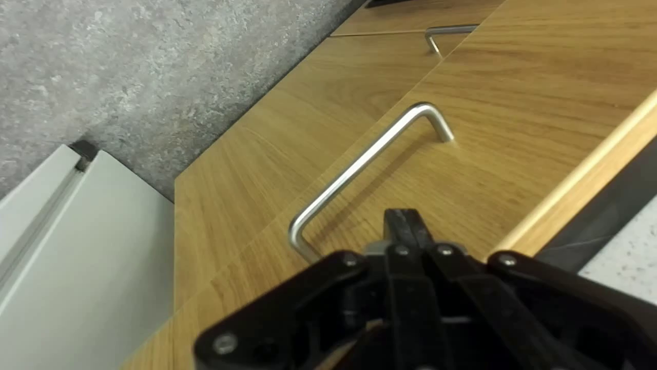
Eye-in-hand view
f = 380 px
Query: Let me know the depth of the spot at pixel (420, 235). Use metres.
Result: roughly 0.141 m
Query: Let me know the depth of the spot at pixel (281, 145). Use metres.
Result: roughly 0.556 m
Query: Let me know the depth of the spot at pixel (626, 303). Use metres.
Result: roughly 0.099 m
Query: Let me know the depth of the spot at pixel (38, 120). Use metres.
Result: roughly 0.776 m
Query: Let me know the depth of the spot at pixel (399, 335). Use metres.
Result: roughly 0.081 m
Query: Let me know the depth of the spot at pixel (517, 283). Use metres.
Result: roughly 0.113 m
